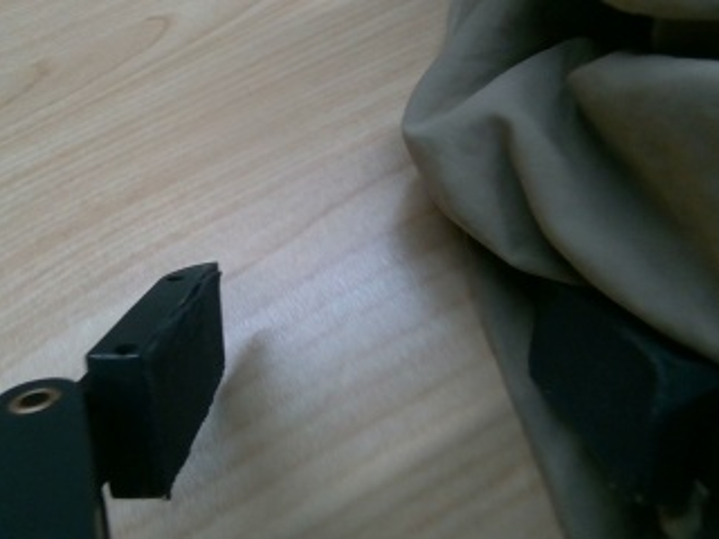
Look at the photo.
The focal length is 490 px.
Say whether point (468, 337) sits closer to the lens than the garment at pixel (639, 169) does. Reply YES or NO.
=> NO.
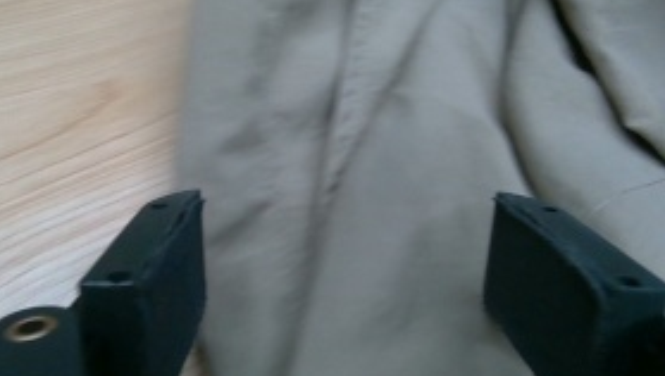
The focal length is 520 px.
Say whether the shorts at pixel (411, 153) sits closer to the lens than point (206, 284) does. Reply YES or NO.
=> NO.
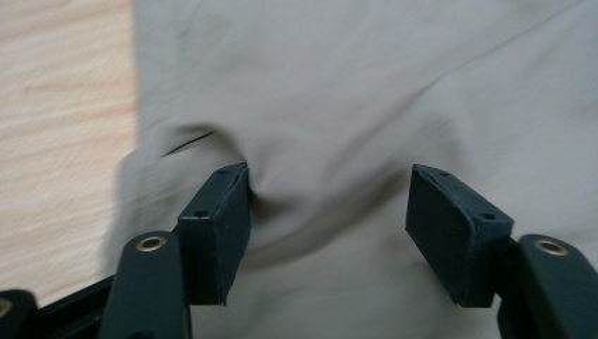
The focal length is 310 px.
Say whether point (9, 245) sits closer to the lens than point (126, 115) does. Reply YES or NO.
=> YES.
